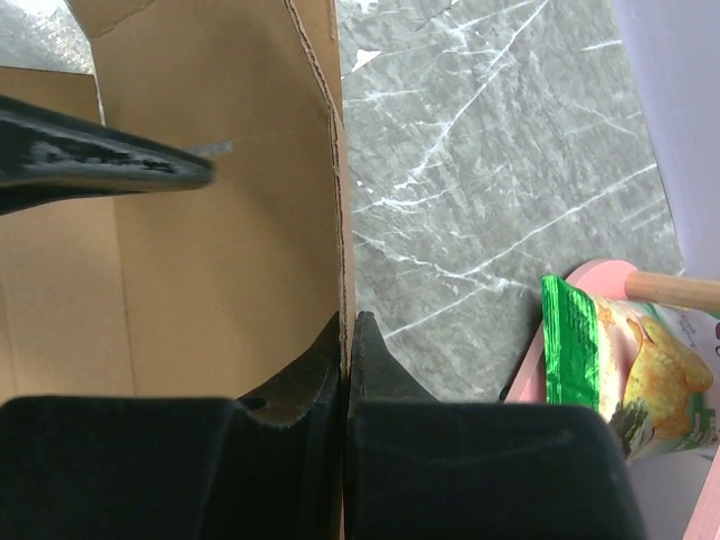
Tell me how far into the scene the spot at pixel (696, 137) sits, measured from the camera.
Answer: 48.5 centimetres.
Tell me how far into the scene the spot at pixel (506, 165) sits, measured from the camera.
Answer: 40.2 centimetres.
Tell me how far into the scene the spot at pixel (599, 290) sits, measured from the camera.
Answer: 44.5 centimetres.
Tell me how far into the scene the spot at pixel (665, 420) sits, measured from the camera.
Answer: 36.9 centimetres.
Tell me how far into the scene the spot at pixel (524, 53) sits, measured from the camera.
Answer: 39.5 centimetres.
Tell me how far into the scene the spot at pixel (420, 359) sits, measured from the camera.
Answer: 38.2 centimetres.
